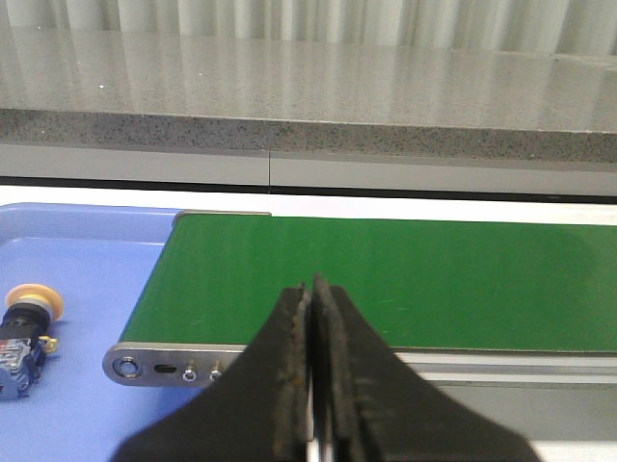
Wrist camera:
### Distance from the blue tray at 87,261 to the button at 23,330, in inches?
5

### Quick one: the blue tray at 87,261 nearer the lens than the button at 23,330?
No

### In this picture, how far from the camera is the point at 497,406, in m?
0.30

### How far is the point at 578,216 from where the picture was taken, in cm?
57

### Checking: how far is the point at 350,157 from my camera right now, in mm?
584

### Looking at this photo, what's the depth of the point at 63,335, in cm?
36

